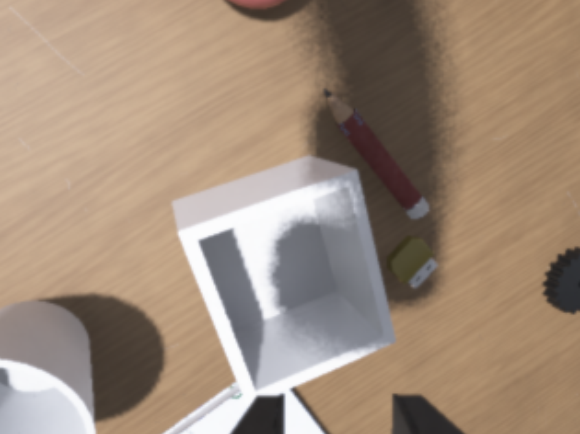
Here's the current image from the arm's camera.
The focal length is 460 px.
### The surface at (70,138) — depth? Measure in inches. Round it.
10 inches.

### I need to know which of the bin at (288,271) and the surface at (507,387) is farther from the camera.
The surface at (507,387).

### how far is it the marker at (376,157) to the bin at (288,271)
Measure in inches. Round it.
3 inches.

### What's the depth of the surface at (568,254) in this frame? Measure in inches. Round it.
14 inches.

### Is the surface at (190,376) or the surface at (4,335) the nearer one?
The surface at (4,335).

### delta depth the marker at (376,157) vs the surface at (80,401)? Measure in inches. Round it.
4 inches.

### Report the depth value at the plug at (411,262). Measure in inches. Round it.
12 inches.

